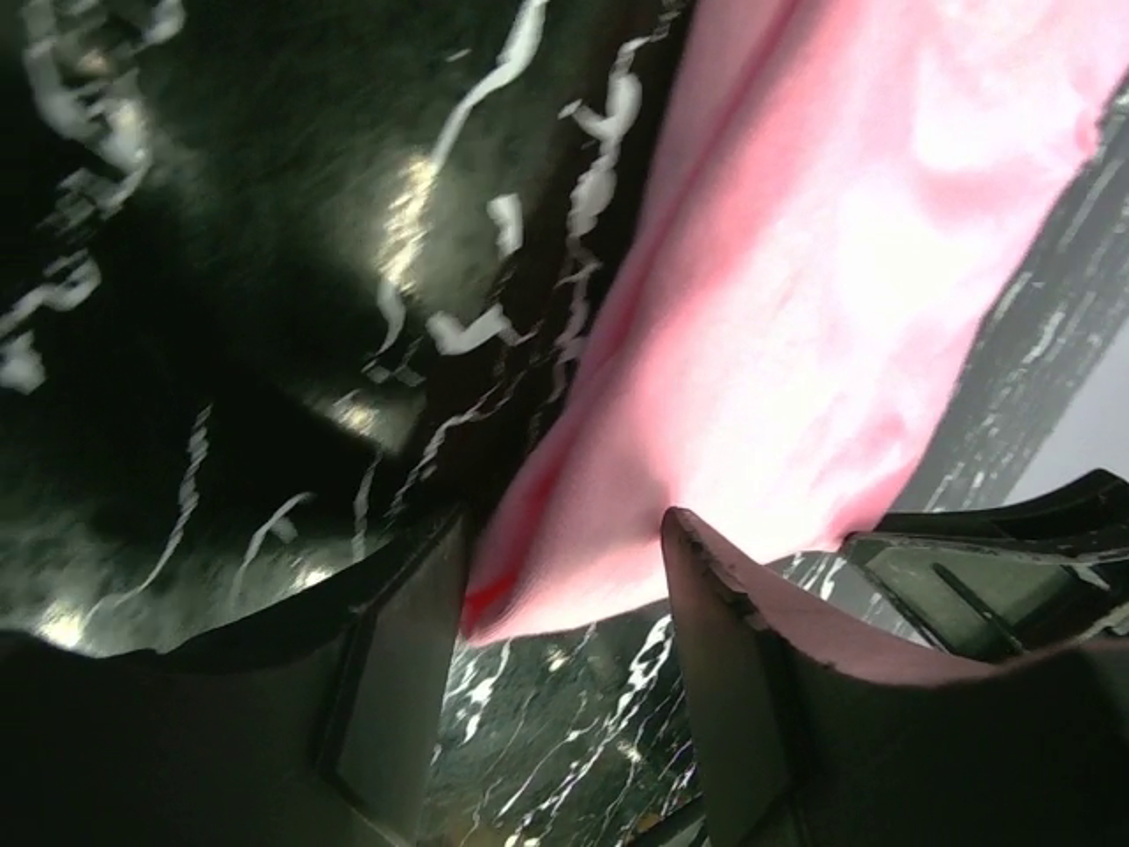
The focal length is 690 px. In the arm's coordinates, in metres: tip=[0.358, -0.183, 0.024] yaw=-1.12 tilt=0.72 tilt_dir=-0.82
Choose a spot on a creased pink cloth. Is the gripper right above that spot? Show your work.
Creased pink cloth: pixel (868, 157)
Going straight down, the gripper lands at: (558, 519)
Offset right in the picture ≈ 0.090 m
Offset up in the picture ≈ 0.061 m
Picture right, in the arm's axes = (cos(yaw), sin(yaw)) = (cos(-1.12), sin(-1.12)) = (0.436, -0.900)
Picture up, in the arm's axes = (-sin(yaw), cos(yaw)) = (0.900, 0.436)
Move = offset right × picture right + offset up × picture up = 0.090 × (0.436, -0.900) + 0.061 × (0.900, 0.436) = (0.094, -0.054) m
Goal = tip + move = (0.358, -0.183) + (0.094, -0.054) = (0.452, -0.237) m
Length of the move = √(0.094² + (-0.054)²) = 0.108 m
Lined up (within 0.02 m)? 0.108 ≥ 0.02, so no
